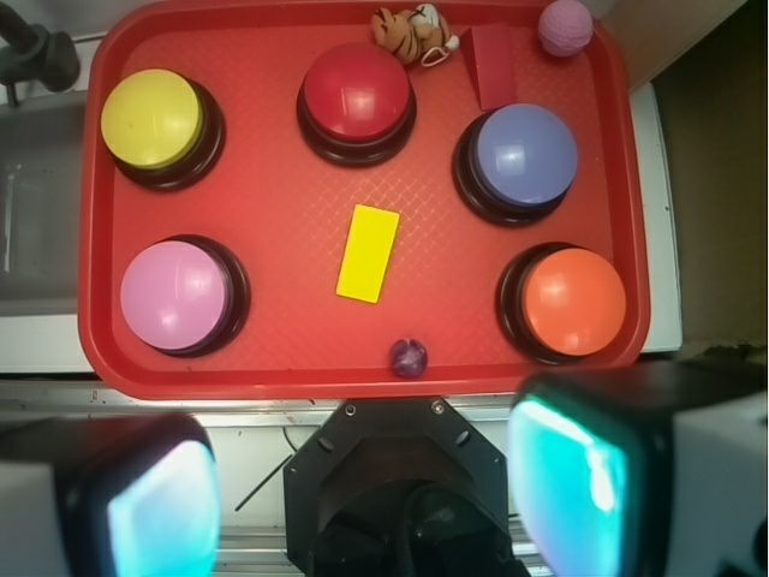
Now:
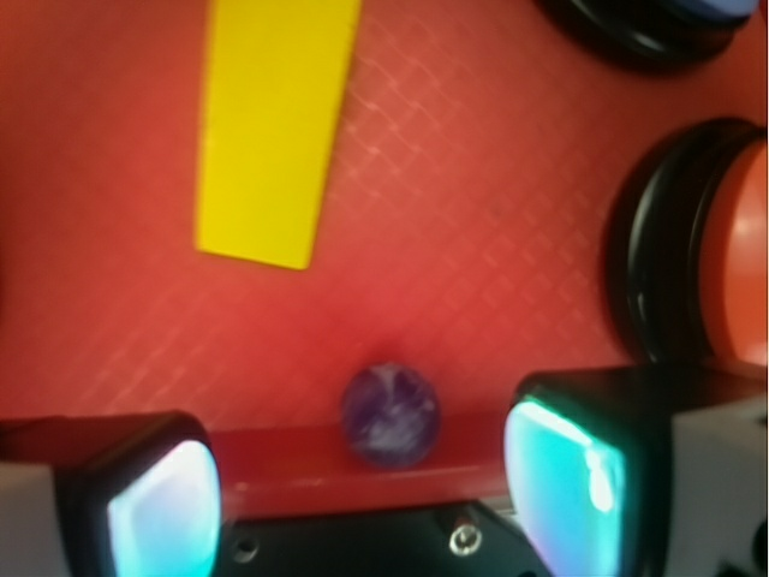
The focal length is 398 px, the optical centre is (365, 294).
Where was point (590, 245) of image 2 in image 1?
[489, 296]
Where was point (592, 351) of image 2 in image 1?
[493, 340]
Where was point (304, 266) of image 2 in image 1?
[376, 301]
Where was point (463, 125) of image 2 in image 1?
[436, 250]
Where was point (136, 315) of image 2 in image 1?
[309, 319]
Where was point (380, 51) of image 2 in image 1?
[405, 223]
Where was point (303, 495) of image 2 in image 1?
[374, 387]
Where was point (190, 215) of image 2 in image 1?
[333, 281]
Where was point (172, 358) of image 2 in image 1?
[321, 336]
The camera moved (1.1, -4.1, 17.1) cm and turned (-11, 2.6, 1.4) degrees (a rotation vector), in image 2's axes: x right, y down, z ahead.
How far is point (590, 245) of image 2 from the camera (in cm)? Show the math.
Same point in image 1: (489, 296)
Lens distortion: small
Corrected for the turn = (489, 296) rotated by (11, -2.6, -1.4) degrees = (471, 216)
Parallax in x = 471 - 590 = -119 px
Pixels from centre = 471 - 365 = 106 px
Depth = (focal length * move right - pixels from centre * move ahead) / parallax = (398 * 1.1 - 106 * 17.1) / (-119) = (437.8 - 1812.6) / (-119) = -1374.8 / (-119) = 11.6 cm
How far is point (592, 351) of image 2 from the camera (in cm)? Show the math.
Same point in image 1: (493, 340)
Lens distortion: small
Corrected for the turn = (493, 340) rotated by (11, -2.6, -1.4) degrees = (473, 260)
Parallax in x = 473 - 592 = -119 px
Pixels from centre = 473 - 365 = 108 px
Depth = (focal length * move right - pixels from centre * move ahead) / parallax = (398 * 1.1 - 108 * 17.1) / (-119) = (437.8 - 1846.8) / (-119) = -1409 / (-119) = 11.8 cm
